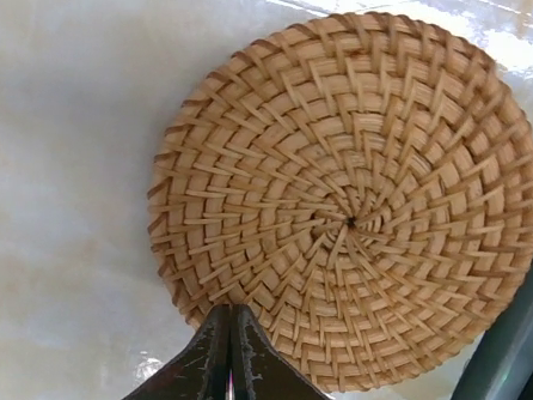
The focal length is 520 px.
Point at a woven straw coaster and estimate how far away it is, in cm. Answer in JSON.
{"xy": [348, 186], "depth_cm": 13.8}
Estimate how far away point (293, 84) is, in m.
0.13
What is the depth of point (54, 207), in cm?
14.9
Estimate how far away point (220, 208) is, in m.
0.14
